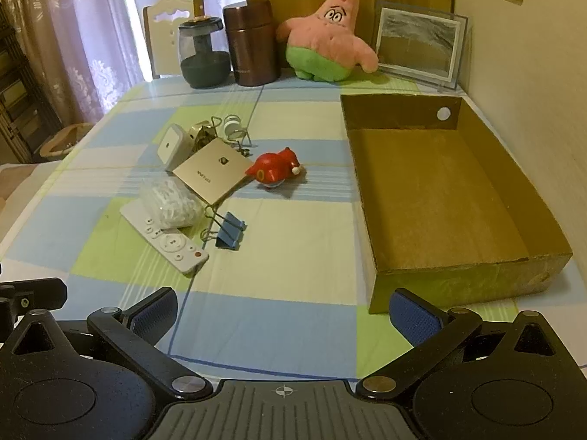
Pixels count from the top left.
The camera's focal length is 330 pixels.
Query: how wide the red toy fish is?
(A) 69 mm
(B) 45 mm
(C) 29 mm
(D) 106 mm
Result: (B)
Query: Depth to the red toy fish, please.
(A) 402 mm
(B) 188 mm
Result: (A)
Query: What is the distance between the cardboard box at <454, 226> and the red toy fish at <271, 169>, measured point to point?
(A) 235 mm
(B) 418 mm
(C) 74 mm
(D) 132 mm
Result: (A)
